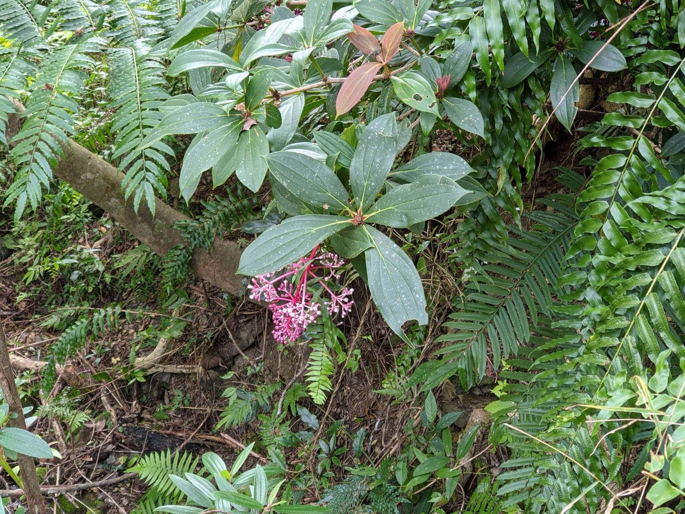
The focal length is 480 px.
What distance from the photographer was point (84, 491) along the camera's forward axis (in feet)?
9.12

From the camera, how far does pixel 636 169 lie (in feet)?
3.53

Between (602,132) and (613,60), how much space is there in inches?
23.5

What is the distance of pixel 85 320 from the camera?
2711 mm

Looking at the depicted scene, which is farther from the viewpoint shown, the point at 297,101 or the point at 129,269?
the point at 129,269

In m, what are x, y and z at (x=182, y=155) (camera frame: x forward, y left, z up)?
(2.56, 0.86, 0.55)

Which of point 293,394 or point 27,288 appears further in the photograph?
point 27,288

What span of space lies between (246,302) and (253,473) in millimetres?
1622

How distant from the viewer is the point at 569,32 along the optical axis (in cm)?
107

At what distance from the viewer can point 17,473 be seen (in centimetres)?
215

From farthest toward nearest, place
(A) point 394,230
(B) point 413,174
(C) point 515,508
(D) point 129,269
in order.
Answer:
1. (D) point 129,269
2. (A) point 394,230
3. (C) point 515,508
4. (B) point 413,174

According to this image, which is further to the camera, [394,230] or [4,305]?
[4,305]

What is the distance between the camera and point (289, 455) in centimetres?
250

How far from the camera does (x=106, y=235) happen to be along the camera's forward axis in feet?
11.5

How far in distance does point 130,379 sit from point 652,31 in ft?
10.3

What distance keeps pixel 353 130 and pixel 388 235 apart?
96 centimetres

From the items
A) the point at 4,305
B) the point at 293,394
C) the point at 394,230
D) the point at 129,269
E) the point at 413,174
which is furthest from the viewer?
the point at 4,305

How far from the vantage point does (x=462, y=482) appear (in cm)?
192

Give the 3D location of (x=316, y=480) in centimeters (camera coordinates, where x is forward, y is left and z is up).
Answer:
(215, 12, -100)

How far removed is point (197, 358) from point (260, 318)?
506 millimetres

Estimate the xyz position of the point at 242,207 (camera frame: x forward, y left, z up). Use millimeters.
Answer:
(2354, 493, 244)

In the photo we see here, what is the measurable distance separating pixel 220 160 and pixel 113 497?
256 centimetres

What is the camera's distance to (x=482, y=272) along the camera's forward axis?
141cm
